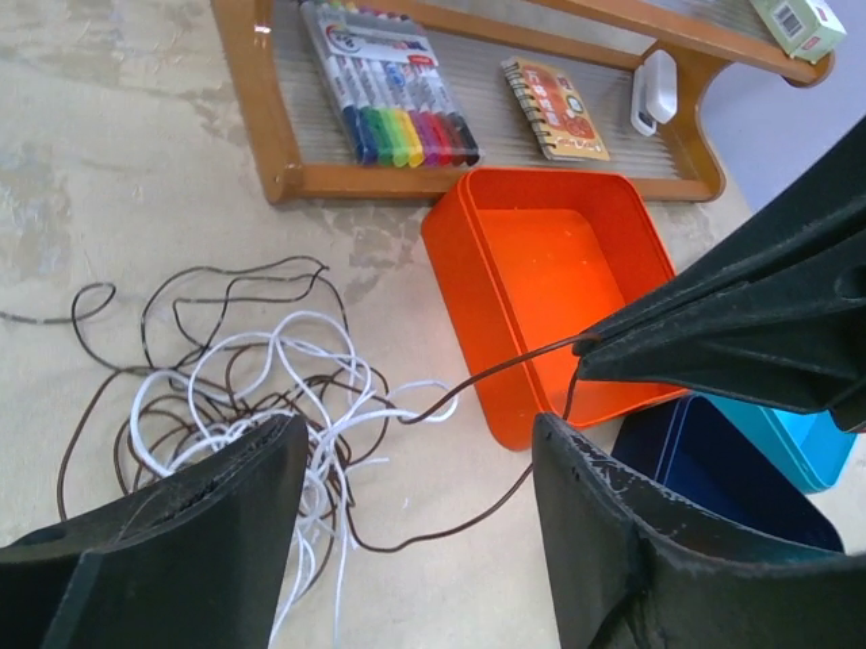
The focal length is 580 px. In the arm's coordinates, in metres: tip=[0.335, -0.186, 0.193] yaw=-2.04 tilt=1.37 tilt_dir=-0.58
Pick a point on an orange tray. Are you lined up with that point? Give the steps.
Orange tray: at (540, 235)
Going straight down, the gripper lands at: (249, 537)
Gap right in the image ≈ 0.193 m
Gap up in the image ≈ 0.255 m
Image right, in the arm's axes = (cos(yaw), sin(yaw)) = (cos(-2.04), sin(-2.04)) = (-0.452, -0.892)
Image up, in the arm's axes = (-sin(yaw), cos(yaw)) = (0.892, -0.452)
Move = gap right × image right + gap up × image up = 0.193 × (-0.452, -0.892) + 0.255 × (0.892, -0.452) = (0.140, -0.287) m
Target = tip + move = (0.335, -0.186) + (0.140, -0.287) = (0.475, -0.473) m
Distance to move = √(0.140² + (-0.287)²) = 0.319 m
Lined up (within 0.02 m)? 0.319 ≥ 0.02, so no
